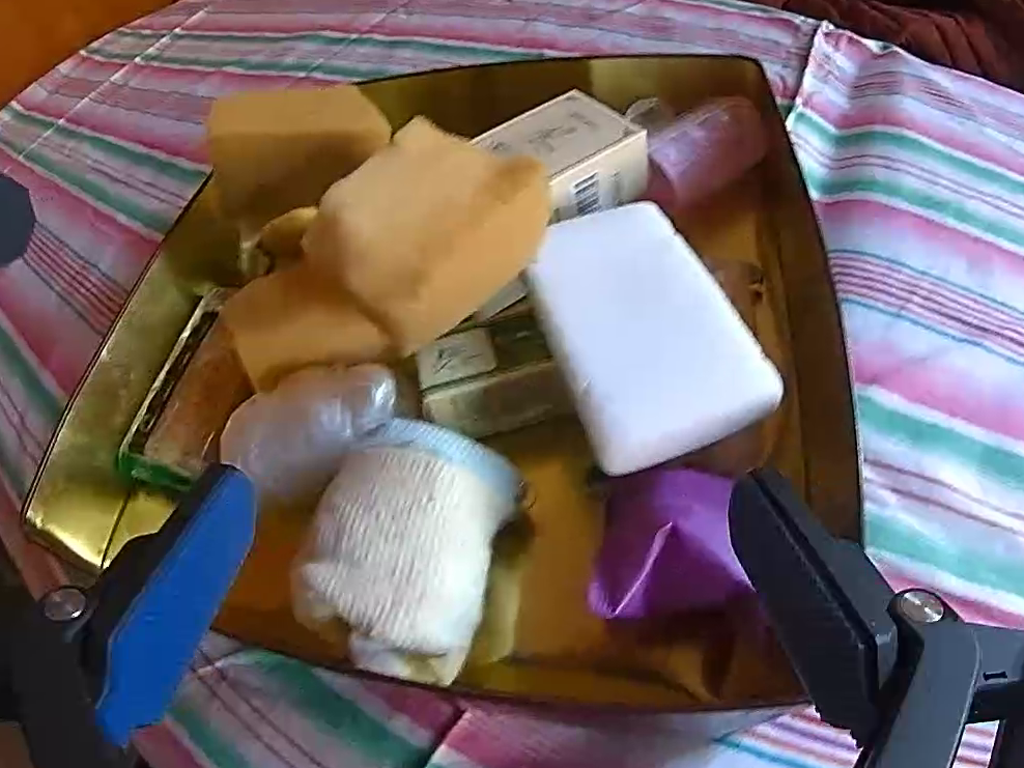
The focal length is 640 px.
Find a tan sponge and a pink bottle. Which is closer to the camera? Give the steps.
Tan sponge: at (431, 228), depth ≈ 18.4 cm
Pink bottle: at (706, 145), depth ≈ 26.3 cm
Compare the depths: 18.4 < 26.3
Closer: tan sponge
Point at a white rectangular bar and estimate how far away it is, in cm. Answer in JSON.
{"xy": [649, 337], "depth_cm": 18.2}
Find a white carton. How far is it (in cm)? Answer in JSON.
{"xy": [576, 150], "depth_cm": 24.9}
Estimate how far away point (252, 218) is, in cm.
27.0
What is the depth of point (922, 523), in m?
0.170
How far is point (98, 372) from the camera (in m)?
0.227
